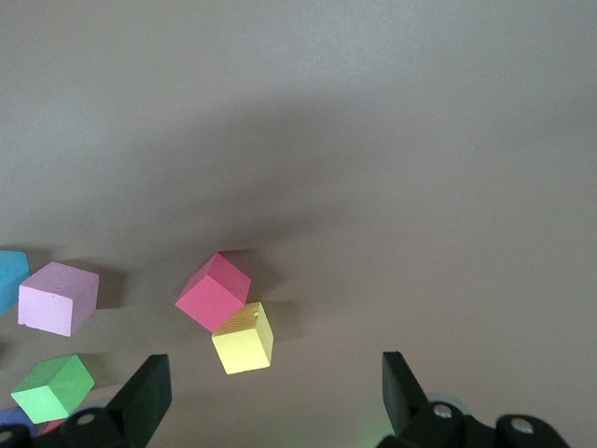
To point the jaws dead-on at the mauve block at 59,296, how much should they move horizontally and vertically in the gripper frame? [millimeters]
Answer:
left: 274 millimeters, down: 54 millimeters
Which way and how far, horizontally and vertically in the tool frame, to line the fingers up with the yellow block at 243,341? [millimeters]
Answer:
left: 57 millimeters, down: 115 millimeters
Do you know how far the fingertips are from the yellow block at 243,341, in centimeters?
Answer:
30.0 centimeters
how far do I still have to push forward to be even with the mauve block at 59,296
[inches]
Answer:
10.2 inches
